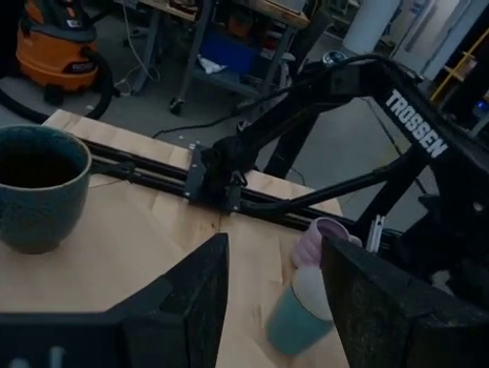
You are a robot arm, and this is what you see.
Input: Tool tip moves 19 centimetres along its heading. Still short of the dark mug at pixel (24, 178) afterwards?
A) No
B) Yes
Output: B
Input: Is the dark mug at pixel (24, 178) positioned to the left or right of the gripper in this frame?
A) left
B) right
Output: A
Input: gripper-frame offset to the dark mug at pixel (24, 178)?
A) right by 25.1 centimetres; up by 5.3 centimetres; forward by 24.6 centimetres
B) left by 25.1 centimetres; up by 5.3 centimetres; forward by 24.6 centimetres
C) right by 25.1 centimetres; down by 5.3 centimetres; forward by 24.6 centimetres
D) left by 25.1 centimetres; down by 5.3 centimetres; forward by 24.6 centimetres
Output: D
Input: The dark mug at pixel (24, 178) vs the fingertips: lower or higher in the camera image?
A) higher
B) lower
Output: A
